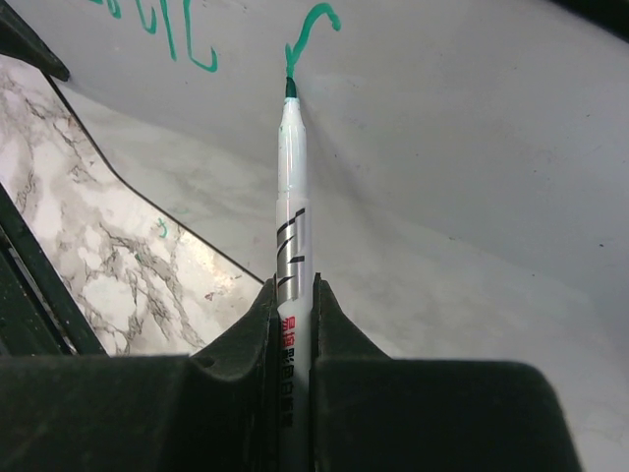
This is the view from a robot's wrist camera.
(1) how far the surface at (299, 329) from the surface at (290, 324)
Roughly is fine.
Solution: ~4 mm
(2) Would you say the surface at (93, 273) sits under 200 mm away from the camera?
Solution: no
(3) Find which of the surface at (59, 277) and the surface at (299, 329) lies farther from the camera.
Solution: the surface at (59, 277)
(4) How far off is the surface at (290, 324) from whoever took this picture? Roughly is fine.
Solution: ~98 mm
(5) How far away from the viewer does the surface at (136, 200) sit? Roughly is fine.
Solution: ~358 mm
